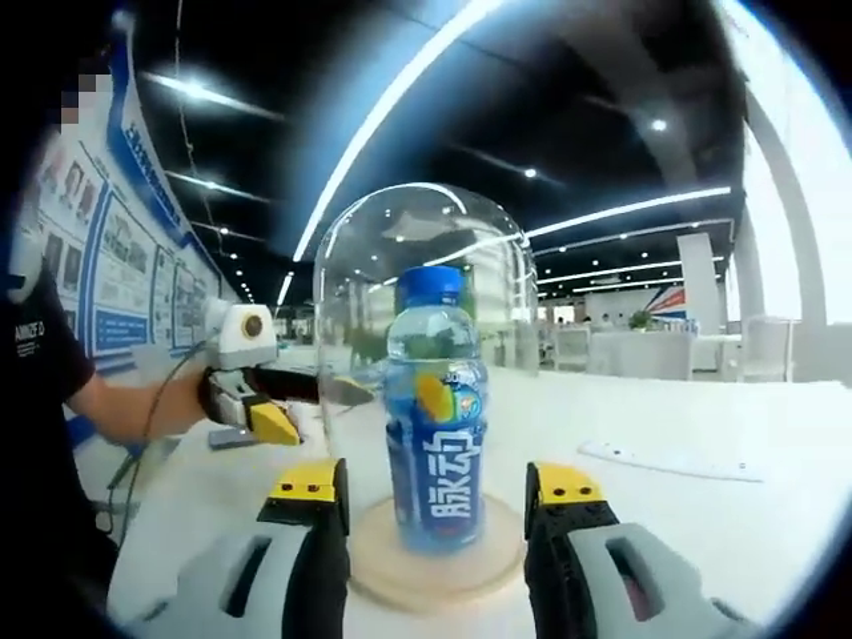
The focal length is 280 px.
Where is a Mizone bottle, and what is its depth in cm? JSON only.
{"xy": [434, 433], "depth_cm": 15.6}
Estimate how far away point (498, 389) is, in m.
0.852
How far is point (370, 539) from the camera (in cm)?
17.4
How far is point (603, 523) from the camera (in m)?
0.055
